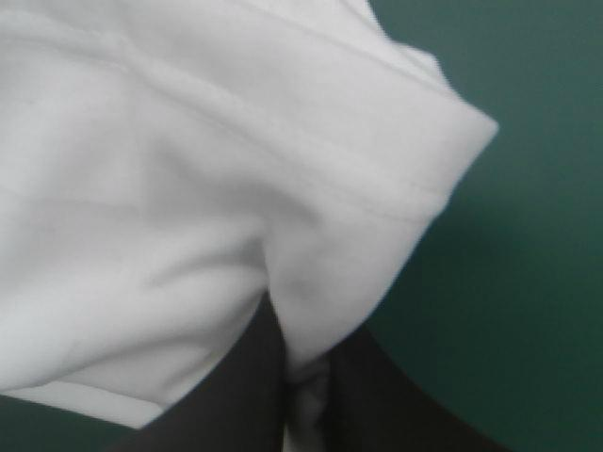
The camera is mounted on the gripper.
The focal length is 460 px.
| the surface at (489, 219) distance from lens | 5.6 inches |
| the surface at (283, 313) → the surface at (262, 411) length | 1.3 inches |
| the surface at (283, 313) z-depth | 4.0 inches |
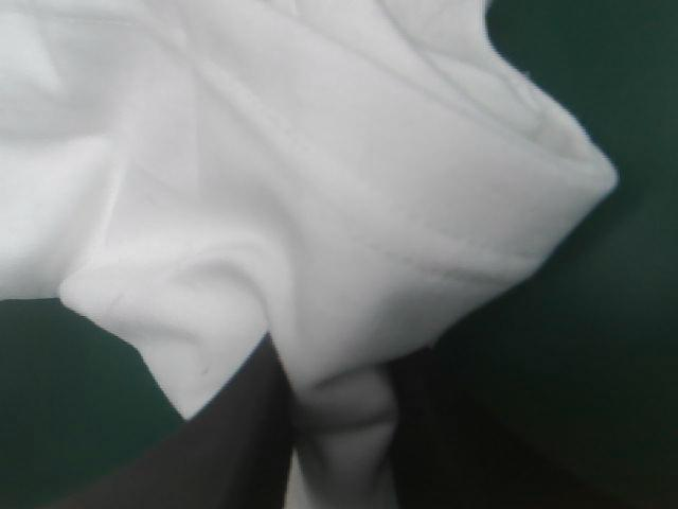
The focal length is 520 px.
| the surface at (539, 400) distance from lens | 4.1 inches |
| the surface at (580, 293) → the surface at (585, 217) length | 0.6 inches |
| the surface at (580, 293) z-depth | 3.9 inches |
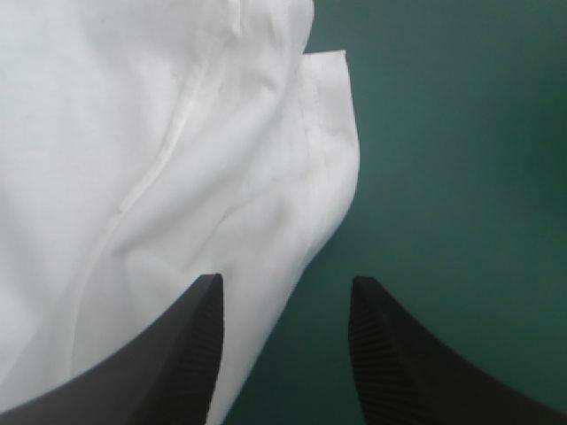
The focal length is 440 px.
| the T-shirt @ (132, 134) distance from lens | 7.0 inches |
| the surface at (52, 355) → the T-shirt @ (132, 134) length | 3.7 inches |
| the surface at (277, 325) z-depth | 7.6 inches |
